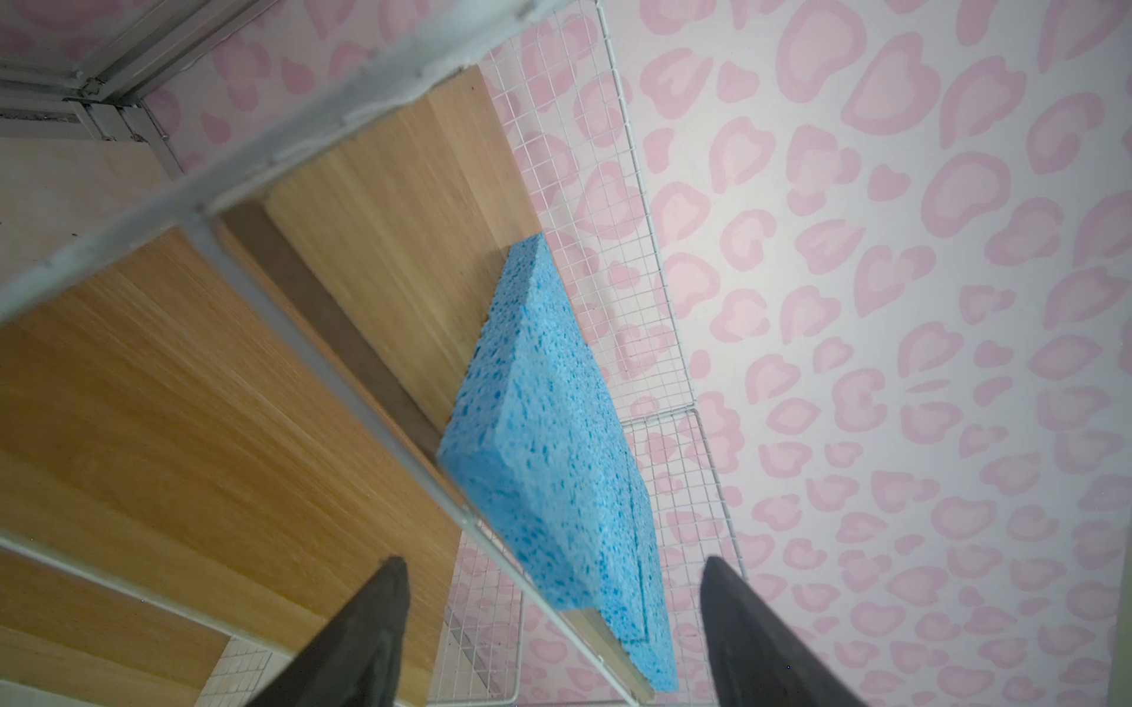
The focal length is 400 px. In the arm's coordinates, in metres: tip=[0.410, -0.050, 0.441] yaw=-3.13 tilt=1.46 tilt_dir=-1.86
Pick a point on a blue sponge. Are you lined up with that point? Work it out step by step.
Blue sponge: pixel (536, 455)
Spot straight below the gripper: (64, 650)
Offset right in the image ≈ -0.009 m (measured parallel to the ground, though from here the point appears right of the landing spot)
Offset up in the image ≈ 0.027 m
Image right, in the arm's axes = (cos(yaw), sin(yaw)) = (cos(-3.13), sin(-3.13)) = (-1.000, -0.012)
Image up, in the arm's axes = (-sin(yaw), cos(yaw)) = (0.012, -1.000)
Move = offset right · image right + offset up · image up = -0.009 · (-1.000, -0.012) + 0.027 · (0.012, -1.000) = (0.009, -0.027) m
Target = tip + move = (0.410, -0.050) + (0.009, -0.027) = (0.419, -0.077) m
Length of the move = √(0.009² + (-0.027)²) = 0.028 m
Lined up (within 0.02 m)? 0.028 ≥ 0.02, so no
